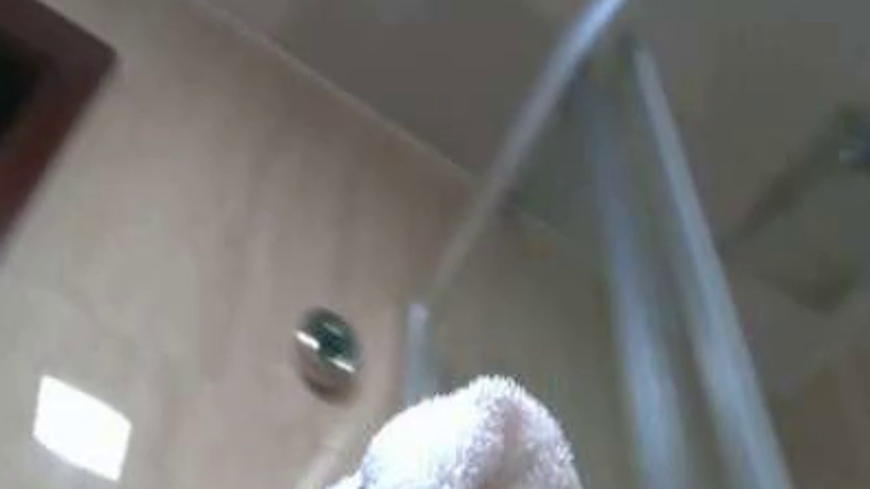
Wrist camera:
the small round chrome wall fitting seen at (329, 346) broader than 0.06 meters yep
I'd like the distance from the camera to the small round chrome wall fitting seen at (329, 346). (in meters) 0.935 meters
